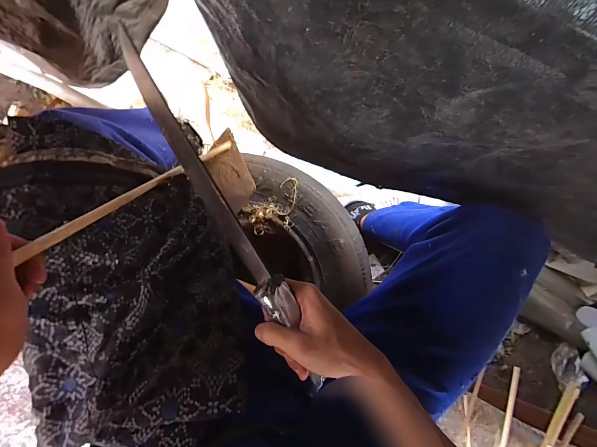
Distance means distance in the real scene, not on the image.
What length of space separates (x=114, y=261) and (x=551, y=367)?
1.302 m

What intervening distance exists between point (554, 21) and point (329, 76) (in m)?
0.160

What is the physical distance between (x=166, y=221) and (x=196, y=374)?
0.553 feet

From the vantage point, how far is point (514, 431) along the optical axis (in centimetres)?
49.4

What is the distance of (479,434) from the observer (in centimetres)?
48.6

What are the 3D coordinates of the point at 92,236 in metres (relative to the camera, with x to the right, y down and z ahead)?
(-0.213, 0.014, 0.320)

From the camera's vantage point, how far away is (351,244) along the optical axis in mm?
642

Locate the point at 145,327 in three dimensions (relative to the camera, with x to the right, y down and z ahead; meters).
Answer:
(-0.149, 0.101, 0.302)

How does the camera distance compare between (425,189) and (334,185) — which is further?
(334,185)

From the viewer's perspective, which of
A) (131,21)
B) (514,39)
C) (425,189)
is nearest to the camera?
(514,39)

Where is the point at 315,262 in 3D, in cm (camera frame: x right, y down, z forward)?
(3.7, 8.3, 66.5)

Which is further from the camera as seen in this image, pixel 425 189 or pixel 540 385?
pixel 540 385

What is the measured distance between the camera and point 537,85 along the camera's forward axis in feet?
0.691

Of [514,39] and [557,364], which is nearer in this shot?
[514,39]

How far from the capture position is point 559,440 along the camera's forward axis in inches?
18.93

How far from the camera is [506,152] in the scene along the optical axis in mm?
326

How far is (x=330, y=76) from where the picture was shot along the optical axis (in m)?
0.280

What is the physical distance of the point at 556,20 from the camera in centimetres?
16.5

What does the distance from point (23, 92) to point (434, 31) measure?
123.9 centimetres

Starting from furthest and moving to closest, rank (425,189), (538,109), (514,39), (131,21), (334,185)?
(334,185) > (131,21) > (425,189) > (538,109) > (514,39)

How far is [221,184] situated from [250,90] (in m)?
0.215

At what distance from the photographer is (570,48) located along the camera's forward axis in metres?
0.177

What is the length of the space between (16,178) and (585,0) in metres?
0.457
